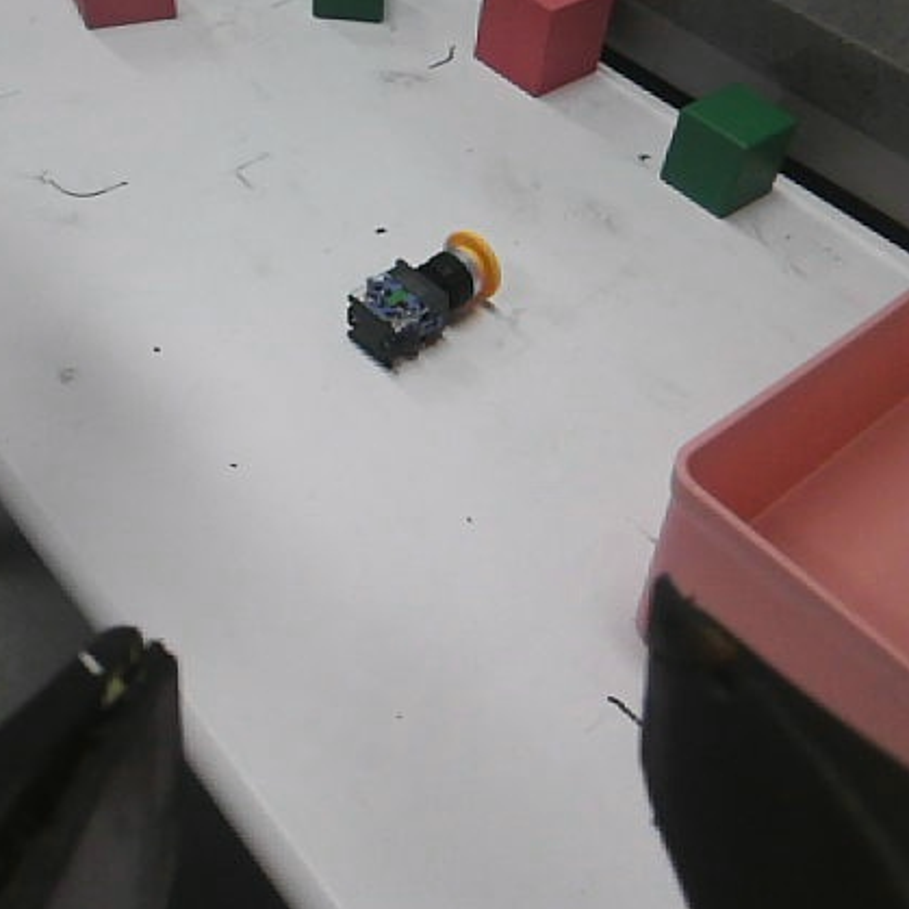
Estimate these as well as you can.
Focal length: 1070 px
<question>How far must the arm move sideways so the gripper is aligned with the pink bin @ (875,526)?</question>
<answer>Approximately 214 millimetres to the right.</answer>
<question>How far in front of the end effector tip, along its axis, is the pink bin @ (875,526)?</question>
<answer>That'd be 335 millimetres.</answer>
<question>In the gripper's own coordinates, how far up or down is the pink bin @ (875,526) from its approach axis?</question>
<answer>Go 149 millimetres down.</answer>
